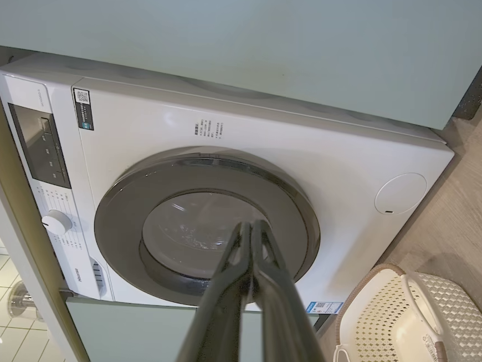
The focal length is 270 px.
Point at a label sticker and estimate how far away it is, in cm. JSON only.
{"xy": [81, 95], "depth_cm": 42.1}
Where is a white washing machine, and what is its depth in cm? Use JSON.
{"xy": [168, 157], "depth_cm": 46.7}
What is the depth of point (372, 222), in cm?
63.3
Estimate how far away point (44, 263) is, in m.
0.664
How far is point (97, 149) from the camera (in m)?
0.474
